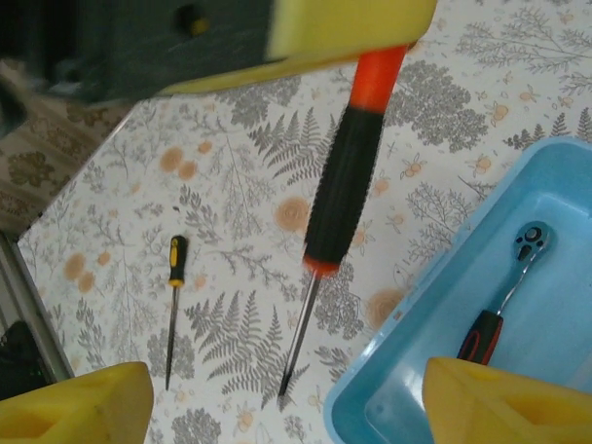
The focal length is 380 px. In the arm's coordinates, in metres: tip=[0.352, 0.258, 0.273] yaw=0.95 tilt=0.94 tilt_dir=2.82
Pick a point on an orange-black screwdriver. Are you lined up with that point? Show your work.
Orange-black screwdriver: pixel (346, 177)
Going straight down, the gripper lands at: (406, 400)
Gap right in the picture: about 0.022 m (as if seen from straight overhead; perspective puts the point's pixel left of the landing spot)
Gap up in the picture: about 0.045 m
Picture right, in the arm's axes = (cos(yaw), sin(yaw)) = (cos(0.95), sin(0.95)) = (0.582, 0.813)
Picture up, in the arm's axes = (-sin(yaw), cos(yaw)) = (-0.813, 0.582)
Move = gap right * picture right + gap up * picture up = 0.022 * (0.582, 0.813) + 0.045 * (-0.813, 0.582) = (-0.024, 0.044) m
Target = tip + move = (0.352, 0.258) + (-0.024, 0.044) = (0.328, 0.302) m
Length of the move = sqrt((-0.024)^2 + 0.044^2) = 0.050 m
Lined up (within 0.02 m)? 0.050 >= 0.02, so no
